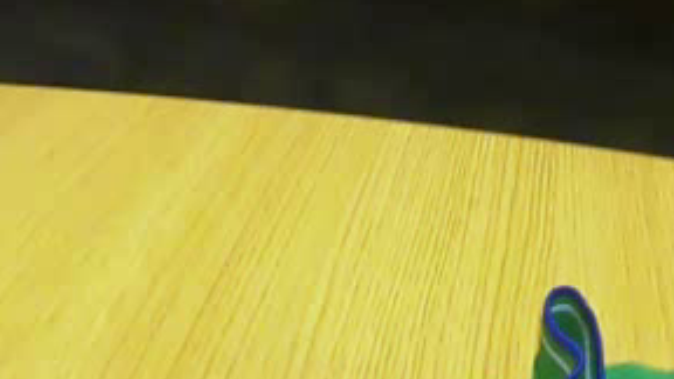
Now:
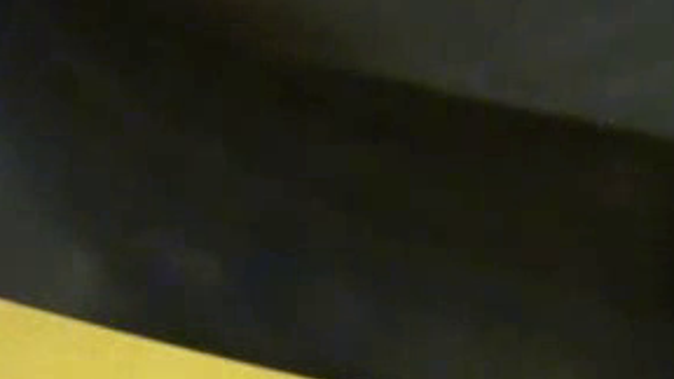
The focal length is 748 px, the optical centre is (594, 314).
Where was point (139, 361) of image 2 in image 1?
[52, 118]
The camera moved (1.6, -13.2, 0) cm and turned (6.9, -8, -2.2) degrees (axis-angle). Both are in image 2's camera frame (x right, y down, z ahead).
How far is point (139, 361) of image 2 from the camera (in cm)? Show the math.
Match in image 1: (52, 118)
Lens distortion: too large to triangulate
Estimated depth: about 40.1 cm
